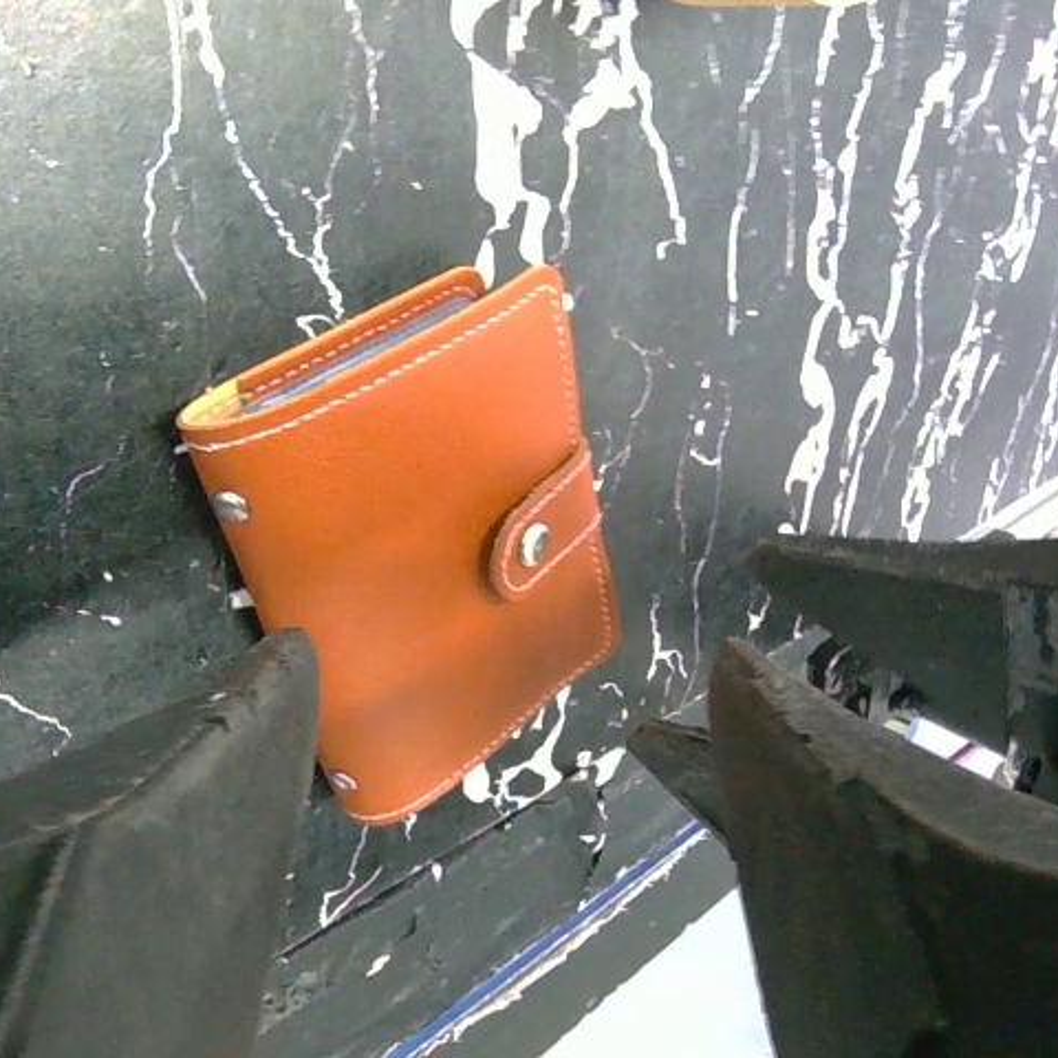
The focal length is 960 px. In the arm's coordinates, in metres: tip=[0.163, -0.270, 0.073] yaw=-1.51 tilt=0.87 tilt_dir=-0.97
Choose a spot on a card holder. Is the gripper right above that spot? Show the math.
Card holder: at (386, 450)
Spot straight below the gripper: (348, 561)
Error right in the image ≈ 0.009 m
Error up in the image ≈ 0.019 m
Image right, in the arm's axes = (cos(yaw), sin(yaw)) = (cos(-1.51), sin(-1.51)) = (0.061, -0.998)
Image up, in the arm's axes = (-sin(yaw), cos(yaw)) = (0.998, 0.061)
Move = error right × image right + error up × image up = 0.009 × (0.061, -0.998) + 0.019 × (0.998, 0.061) = (0.020, -0.008) m
Target = tip + move = (0.163, -0.270) + (0.020, -0.008) = (0.183, -0.278) m
Distance to move = √(0.020² + (-0.008)²) = 0.022 m
Lined up (within 0.02 m)? 0.022 ≥ 0.02, so no
